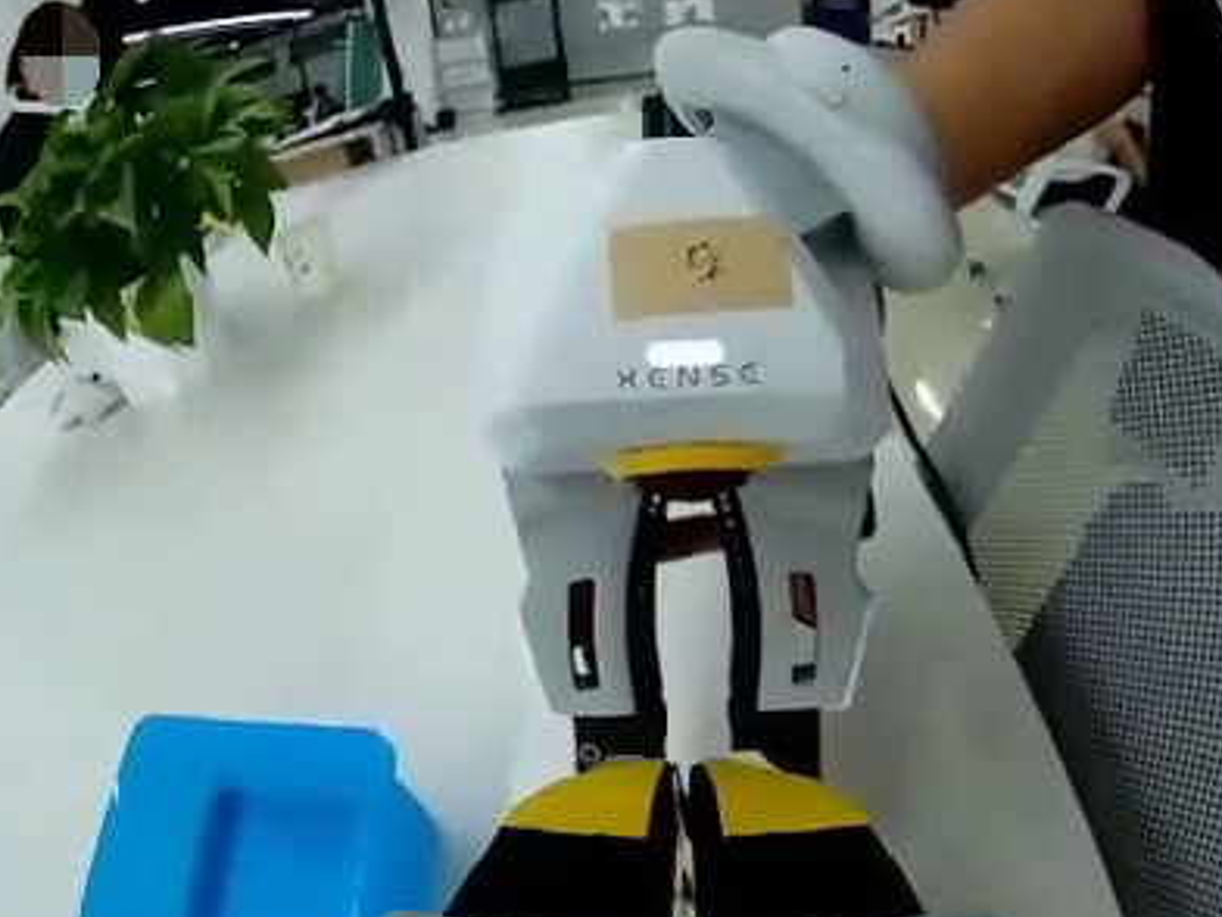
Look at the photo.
Q: If the robot was trying to centre the blue plastic container at x=254, y=837, did its aim overshoot to the right?
A: yes
Q: In normalised coordinates running from -1 at the right edge to +1 at the left edge, is the blue plastic container at x=254, y=837's horizontal coordinate negative or positive?
A: positive
